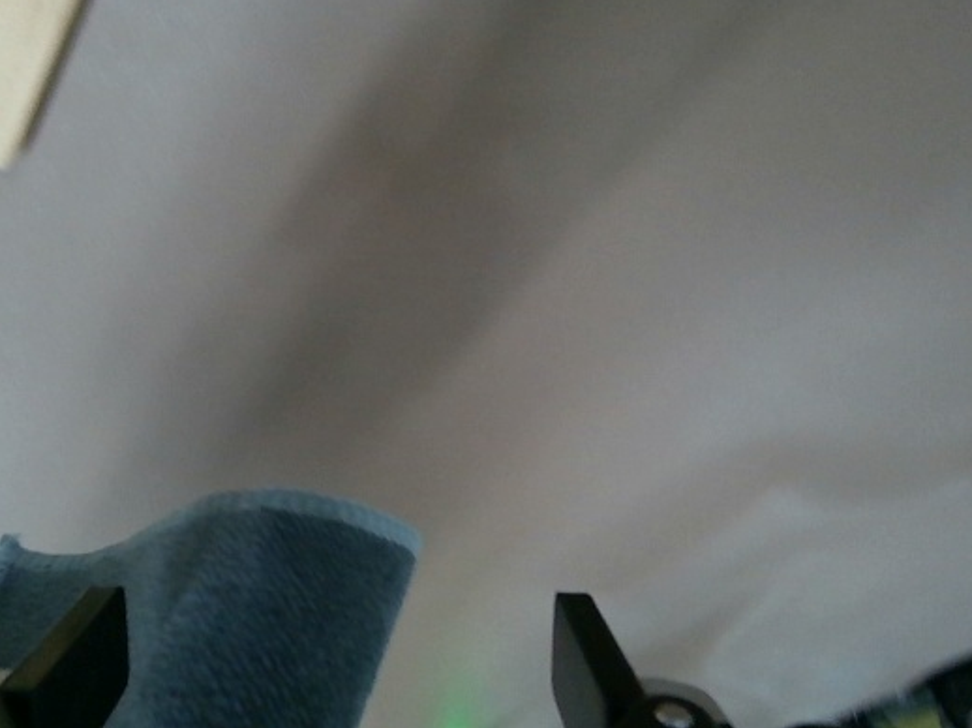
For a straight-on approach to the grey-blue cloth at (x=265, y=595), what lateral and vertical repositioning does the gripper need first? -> Correction is 18 millimetres to the left and 1 millimetre up.
